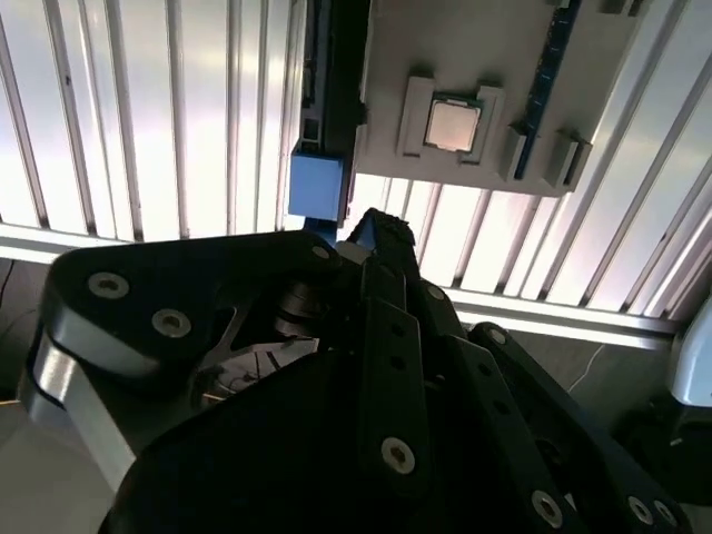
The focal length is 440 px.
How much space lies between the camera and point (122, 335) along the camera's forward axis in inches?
2.62

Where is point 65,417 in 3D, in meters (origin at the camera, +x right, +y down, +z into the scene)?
(-0.052, 0.028, 0.079)

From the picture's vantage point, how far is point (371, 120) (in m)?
0.31

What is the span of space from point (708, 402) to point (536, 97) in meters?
0.34

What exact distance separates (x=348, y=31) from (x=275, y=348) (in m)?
0.11

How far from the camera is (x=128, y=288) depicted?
74 mm

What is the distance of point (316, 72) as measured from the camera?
6.33 inches

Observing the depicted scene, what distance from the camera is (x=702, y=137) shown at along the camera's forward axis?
32.1 cm

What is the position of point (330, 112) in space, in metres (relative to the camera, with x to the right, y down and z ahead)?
(-0.009, -0.058, 0.168)

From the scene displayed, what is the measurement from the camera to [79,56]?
0.30 meters

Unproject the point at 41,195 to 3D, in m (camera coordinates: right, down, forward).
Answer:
(-0.261, -0.058, 0.365)

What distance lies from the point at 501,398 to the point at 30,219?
42.4 cm

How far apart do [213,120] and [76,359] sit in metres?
0.29

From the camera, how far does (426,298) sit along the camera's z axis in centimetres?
12.1

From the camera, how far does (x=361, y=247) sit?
139mm

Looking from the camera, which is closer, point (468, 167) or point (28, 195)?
point (468, 167)

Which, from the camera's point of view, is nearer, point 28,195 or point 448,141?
point 448,141

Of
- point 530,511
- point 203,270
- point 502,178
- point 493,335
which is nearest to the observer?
point 530,511

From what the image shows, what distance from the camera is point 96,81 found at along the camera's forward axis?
0.31 meters

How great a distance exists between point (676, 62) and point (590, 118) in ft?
0.21

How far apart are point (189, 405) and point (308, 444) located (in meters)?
0.02

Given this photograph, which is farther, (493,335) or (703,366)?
(703,366)

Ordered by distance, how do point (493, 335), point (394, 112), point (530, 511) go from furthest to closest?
point (394, 112), point (493, 335), point (530, 511)
